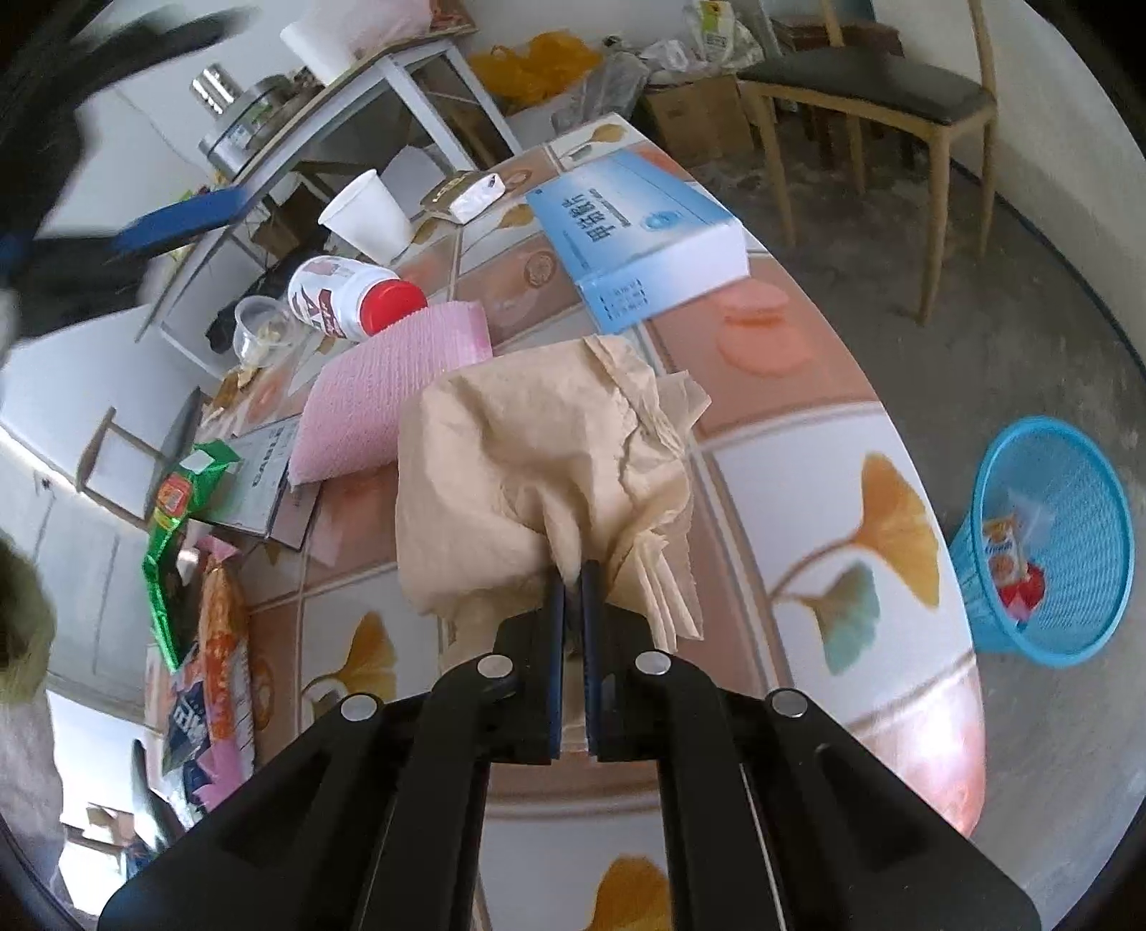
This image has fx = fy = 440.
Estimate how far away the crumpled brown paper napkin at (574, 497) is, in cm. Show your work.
Actual size ≈ 7.8 cm
Edge pixels: (395, 514), (691, 487)
Size in pixels = √((691 - 395)² + (514 - 487)²) = 297 px
Depth = focal length × actual size / size in pixels = 440 × 7.8 / 297 = 11.6 cm
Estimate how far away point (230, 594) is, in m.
0.145
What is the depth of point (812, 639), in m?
0.095
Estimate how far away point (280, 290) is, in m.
1.034
